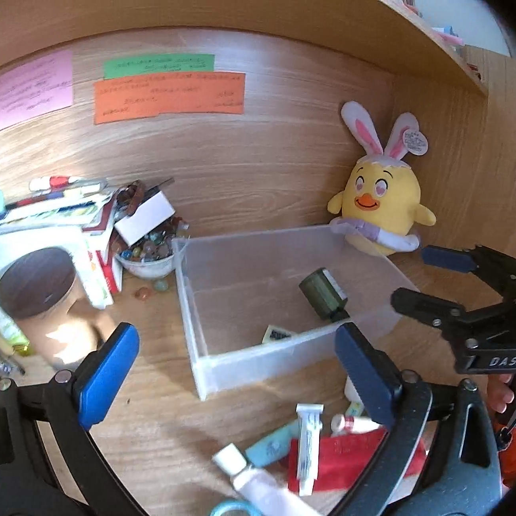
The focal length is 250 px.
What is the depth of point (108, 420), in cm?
17.1
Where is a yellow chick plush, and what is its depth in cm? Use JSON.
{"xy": [380, 199], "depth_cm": 33.3}
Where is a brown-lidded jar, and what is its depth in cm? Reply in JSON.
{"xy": [39, 286], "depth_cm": 15.3}
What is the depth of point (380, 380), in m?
0.06
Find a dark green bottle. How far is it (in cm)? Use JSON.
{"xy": [323, 294], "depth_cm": 26.1}
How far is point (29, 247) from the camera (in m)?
0.18
